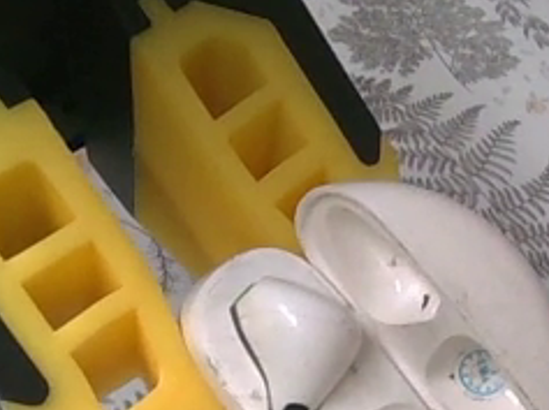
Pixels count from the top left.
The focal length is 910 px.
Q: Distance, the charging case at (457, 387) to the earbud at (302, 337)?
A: ~22 millimetres
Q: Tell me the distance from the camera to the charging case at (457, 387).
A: ~118 millimetres
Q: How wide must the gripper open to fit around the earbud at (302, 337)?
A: ~14 millimetres
